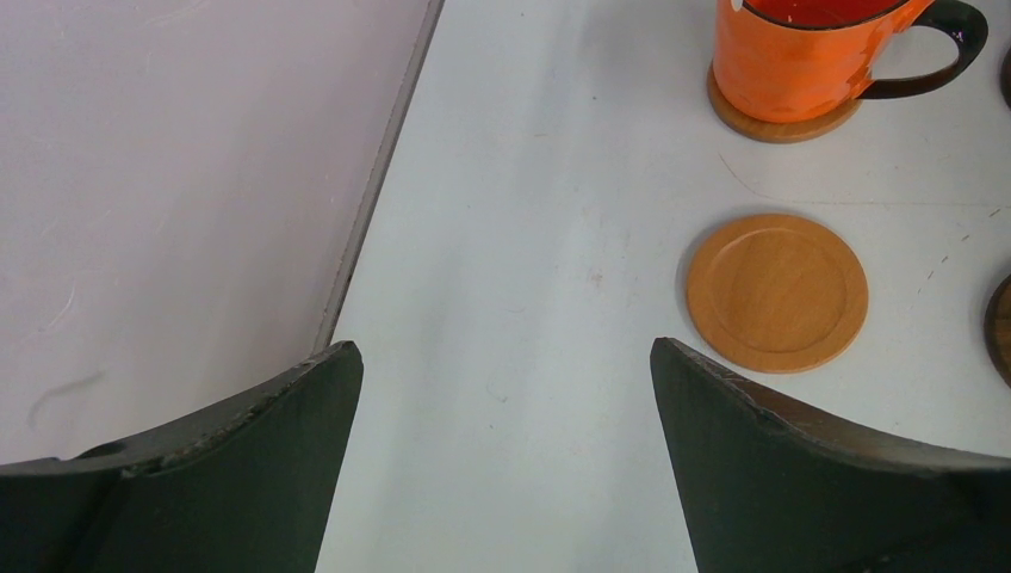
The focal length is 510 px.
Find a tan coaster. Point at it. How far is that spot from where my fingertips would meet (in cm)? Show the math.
Where the fingertips would meet: at (503, 353), depth: about 14.9 cm
Tan coaster: at (777, 281), depth: about 27.9 cm
Forward = object depth - fingertip depth = 27.9 - 14.9 = 13.0 cm
Right of the fingertips: about 14.8 cm
Down from the fingertips: about -2.2 cm
Total distance = sqrt(forward^2 + right^2 + down^2) = sqrt(13.0^2 + 14.8^2 + (-2.2)^2) = 19.8 cm
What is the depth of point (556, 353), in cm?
30.6
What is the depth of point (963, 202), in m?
0.268
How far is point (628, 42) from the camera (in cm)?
35.5
